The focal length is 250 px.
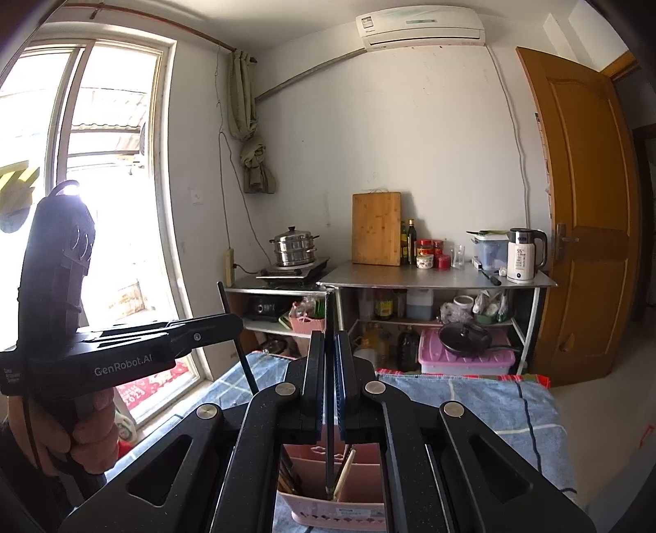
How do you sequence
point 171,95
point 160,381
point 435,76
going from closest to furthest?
point 171,95
point 435,76
point 160,381

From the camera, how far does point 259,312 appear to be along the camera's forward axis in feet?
5.108

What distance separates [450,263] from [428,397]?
1045 mm

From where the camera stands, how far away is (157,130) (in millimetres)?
1005

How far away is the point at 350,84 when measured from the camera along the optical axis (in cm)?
131.0

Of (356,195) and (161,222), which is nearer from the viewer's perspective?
(161,222)

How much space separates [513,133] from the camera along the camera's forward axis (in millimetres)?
1011

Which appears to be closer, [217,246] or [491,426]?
[491,426]

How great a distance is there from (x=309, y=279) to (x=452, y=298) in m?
0.881

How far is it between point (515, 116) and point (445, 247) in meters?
0.994

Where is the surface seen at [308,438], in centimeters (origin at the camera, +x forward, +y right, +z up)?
(6.4, -0.5, -4.9)

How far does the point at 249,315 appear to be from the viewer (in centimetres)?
159.2

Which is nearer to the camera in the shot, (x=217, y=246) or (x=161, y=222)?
(x=161, y=222)

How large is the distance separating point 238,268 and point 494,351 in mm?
1580

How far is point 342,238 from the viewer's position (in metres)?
1.623

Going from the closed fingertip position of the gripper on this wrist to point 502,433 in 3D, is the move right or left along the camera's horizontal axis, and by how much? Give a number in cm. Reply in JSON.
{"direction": "right", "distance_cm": 30.4}

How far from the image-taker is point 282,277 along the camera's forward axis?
1.322 metres

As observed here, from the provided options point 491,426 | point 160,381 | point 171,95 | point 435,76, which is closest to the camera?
point 491,426

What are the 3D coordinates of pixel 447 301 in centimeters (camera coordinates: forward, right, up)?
(141.5, 73.6, -15.6)

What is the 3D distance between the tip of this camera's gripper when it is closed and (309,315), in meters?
1.221

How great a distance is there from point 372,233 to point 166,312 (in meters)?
1.357

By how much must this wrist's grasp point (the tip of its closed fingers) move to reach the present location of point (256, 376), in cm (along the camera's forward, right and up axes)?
(44.1, -17.4, -21.2)

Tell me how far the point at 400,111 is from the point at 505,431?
1605 mm

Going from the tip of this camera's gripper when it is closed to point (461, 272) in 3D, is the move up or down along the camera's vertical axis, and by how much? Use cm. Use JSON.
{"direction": "up", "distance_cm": 5.3}

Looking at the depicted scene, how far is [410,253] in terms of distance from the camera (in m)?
1.424

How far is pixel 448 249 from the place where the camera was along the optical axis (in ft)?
4.500

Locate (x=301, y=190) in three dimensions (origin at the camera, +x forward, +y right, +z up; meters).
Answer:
(1.643, -0.171, 0.574)
